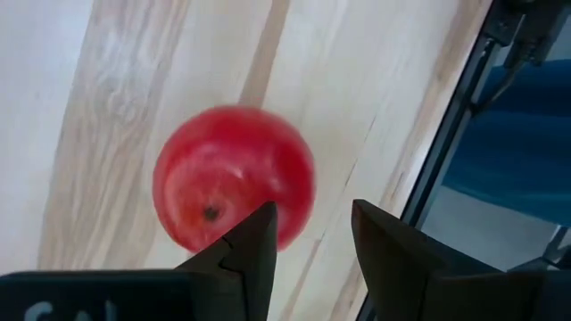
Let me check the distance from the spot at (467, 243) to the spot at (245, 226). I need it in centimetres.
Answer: Roughly 149.7 cm.
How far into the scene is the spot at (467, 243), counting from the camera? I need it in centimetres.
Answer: 128.6 cm or so.
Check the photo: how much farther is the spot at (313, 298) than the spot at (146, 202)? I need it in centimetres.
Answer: 3.9 cm behind.
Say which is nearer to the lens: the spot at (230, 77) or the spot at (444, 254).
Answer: I'd say the spot at (444, 254).
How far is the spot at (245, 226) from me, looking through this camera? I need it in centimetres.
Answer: 8.1 cm or so.
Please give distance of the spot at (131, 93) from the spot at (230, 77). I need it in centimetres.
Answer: Around 5.8 cm, point to point.
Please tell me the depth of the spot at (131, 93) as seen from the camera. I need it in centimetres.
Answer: That's 16.8 cm.
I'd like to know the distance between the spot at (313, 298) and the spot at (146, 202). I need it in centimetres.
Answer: The distance is about 14.0 cm.
